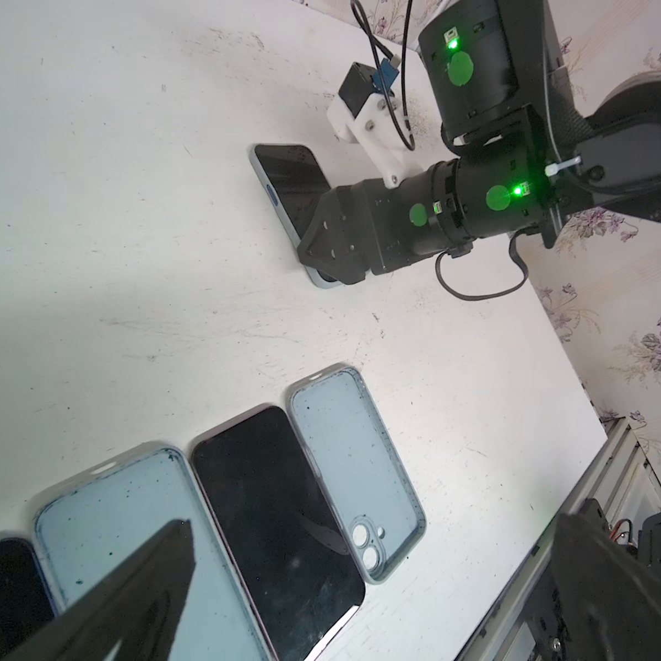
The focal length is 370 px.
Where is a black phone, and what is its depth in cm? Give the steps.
Location: (297, 568)
Edge pixels: (233, 559), (332, 513)
Span in pixels = sqrt((332 - 233)^2 + (559 - 513)^2) = 109 px
Real span: about 7.0 cm
Distance = focal length * real span / span in pixels = 370 * 7.0 / 109 = 23.8 cm
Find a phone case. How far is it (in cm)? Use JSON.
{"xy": [341, 430], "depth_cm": 31.0}
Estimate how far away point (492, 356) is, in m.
0.478
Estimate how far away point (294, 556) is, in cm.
25.0
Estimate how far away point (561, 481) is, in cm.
46.8
